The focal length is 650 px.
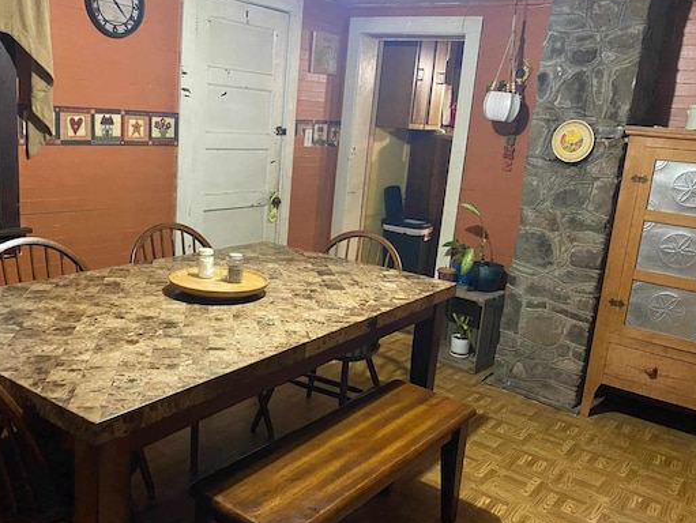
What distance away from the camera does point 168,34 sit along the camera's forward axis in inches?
131

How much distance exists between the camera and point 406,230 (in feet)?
16.6

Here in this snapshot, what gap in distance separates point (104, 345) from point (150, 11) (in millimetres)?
2173

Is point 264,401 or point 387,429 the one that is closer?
point 387,429

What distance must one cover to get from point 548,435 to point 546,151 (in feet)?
4.81

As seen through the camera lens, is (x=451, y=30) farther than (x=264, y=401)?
Yes

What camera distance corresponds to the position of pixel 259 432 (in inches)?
117

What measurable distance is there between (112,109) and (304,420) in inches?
71.0

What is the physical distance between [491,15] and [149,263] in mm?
2620

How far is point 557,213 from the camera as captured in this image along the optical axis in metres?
3.50

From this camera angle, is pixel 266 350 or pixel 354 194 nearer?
pixel 266 350

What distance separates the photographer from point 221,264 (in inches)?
102

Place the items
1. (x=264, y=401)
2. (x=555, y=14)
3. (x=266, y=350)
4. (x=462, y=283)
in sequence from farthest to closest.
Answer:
(x=462, y=283) → (x=555, y=14) → (x=264, y=401) → (x=266, y=350)

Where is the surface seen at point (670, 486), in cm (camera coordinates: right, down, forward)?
(140, 98, 288)

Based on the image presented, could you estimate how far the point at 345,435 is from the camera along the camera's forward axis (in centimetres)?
206

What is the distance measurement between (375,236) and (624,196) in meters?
1.26

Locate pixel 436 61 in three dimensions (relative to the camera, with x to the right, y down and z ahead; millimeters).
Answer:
(673, -1523, 4989)

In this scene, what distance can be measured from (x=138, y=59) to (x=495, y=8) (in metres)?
2.12

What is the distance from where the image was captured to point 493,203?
4106 millimetres

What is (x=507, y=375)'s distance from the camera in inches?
148

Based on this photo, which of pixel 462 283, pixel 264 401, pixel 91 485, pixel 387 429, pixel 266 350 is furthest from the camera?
pixel 462 283

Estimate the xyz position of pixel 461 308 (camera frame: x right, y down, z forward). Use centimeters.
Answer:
(71, 30, 412)

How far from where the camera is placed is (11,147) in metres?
2.76
